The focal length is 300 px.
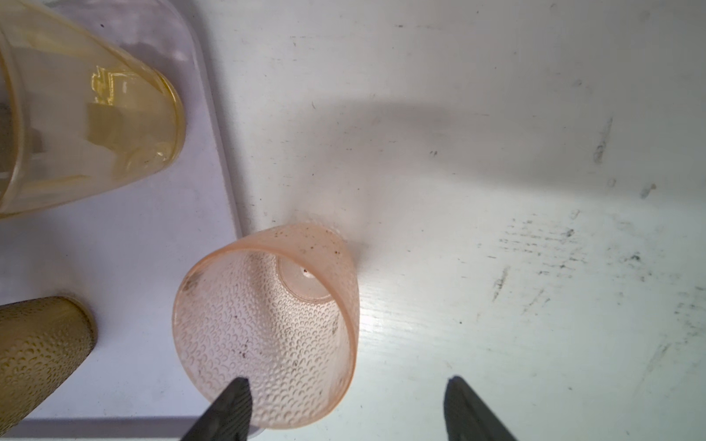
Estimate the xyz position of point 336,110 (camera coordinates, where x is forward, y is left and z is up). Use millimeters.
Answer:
(162, 9, 56)

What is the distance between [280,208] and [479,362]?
0.499ft

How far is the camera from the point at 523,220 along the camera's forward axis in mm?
164

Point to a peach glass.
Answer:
(265, 328)

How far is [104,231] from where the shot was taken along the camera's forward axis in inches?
7.67

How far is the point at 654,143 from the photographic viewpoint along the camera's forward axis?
5.85 inches

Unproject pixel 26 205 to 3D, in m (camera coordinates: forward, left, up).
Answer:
(0.104, 0.117, 0.005)

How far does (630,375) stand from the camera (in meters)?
0.175

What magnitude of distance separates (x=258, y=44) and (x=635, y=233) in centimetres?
22.2

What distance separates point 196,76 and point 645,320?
282 millimetres

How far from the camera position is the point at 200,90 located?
0.164 metres

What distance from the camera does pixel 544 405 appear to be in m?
0.186

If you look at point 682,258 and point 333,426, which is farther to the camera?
point 333,426

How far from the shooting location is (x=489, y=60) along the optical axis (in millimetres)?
149

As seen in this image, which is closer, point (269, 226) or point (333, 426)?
point (269, 226)

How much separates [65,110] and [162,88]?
0.206ft

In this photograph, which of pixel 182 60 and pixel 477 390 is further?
pixel 477 390

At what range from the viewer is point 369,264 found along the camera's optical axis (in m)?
0.179
